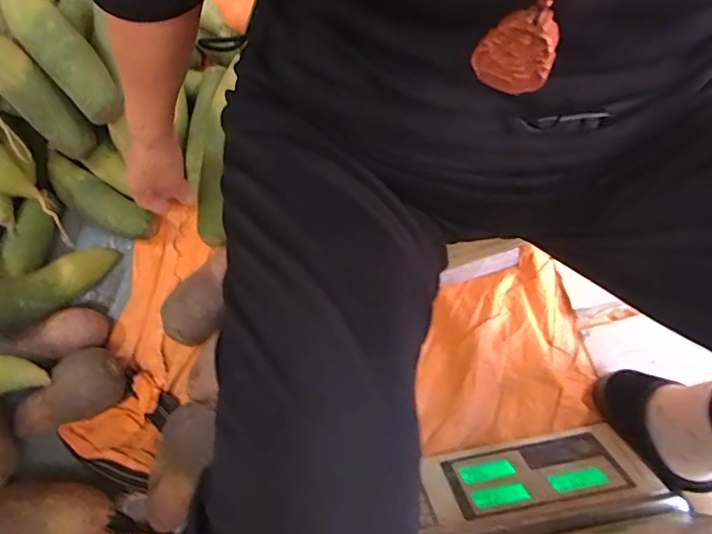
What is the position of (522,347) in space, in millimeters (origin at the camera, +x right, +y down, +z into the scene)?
(198, 96, 660)

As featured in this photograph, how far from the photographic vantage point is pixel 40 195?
23.71 inches

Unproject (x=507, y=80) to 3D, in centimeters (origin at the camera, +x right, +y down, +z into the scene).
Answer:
(7.1, -9.0, 25.5)

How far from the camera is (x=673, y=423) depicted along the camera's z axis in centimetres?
54.4

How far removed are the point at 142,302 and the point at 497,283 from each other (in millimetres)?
465

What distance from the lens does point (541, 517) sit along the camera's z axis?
0.545 m

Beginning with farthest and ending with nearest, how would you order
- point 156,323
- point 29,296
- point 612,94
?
point 156,323
point 29,296
point 612,94

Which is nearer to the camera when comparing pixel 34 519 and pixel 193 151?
pixel 34 519

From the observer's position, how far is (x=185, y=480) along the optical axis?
0.528m

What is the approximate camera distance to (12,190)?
576 mm

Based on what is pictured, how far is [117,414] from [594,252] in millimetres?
543

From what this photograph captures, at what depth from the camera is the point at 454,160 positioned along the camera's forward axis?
0.311 m

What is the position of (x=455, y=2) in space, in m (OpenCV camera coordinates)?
(0.043, -0.117, 0.230)

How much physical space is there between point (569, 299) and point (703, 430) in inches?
8.75

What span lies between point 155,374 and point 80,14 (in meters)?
0.480

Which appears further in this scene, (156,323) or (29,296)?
(156,323)

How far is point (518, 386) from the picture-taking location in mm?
653

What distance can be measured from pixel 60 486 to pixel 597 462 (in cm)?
59.1

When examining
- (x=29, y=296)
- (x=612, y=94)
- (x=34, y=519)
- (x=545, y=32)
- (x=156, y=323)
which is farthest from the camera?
(x=156, y=323)

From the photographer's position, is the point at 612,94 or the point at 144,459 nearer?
the point at 612,94

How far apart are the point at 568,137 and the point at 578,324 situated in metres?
0.451

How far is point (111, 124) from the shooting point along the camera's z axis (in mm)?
612

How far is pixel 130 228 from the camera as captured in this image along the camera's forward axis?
25.35 inches
